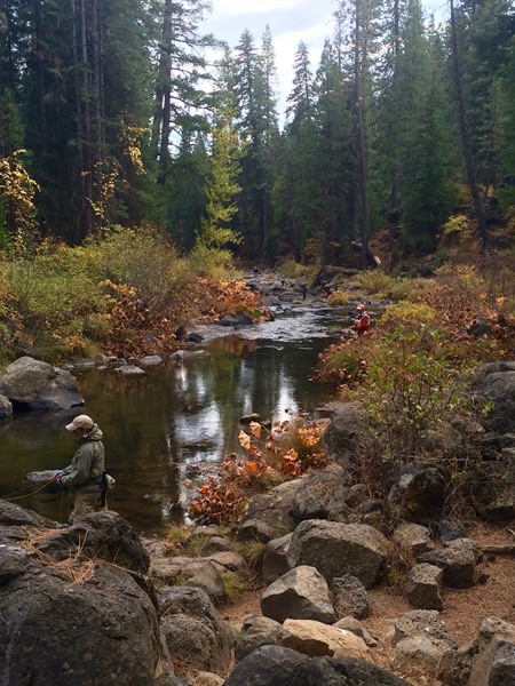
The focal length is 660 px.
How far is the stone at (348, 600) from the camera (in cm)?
492.2
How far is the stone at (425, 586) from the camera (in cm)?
490.6
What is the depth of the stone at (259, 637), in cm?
402.3
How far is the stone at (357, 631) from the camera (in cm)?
428.5
